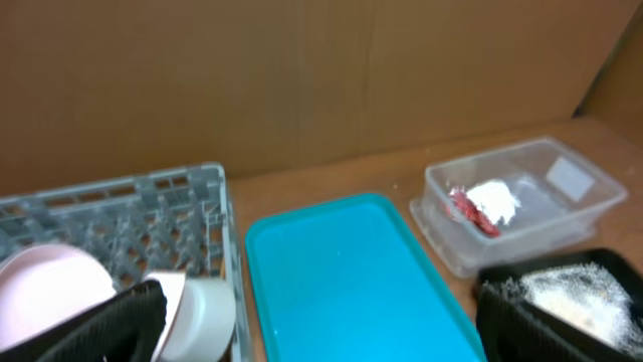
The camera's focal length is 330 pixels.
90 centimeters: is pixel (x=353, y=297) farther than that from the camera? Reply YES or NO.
NO.
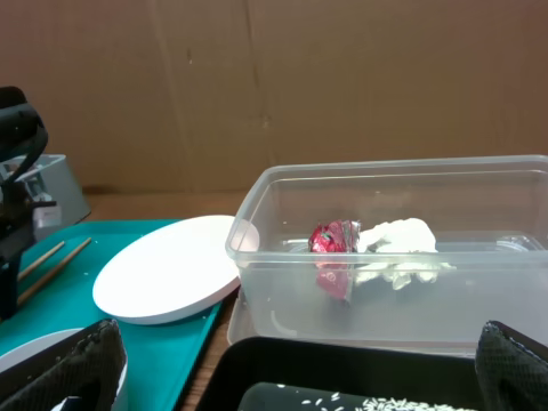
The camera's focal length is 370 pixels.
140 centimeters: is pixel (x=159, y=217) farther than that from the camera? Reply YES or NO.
NO.
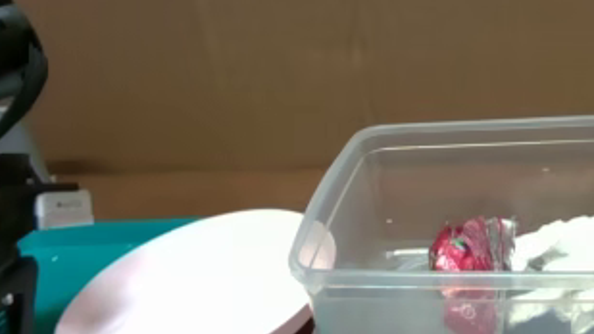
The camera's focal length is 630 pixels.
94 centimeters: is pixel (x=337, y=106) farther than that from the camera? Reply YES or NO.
NO.
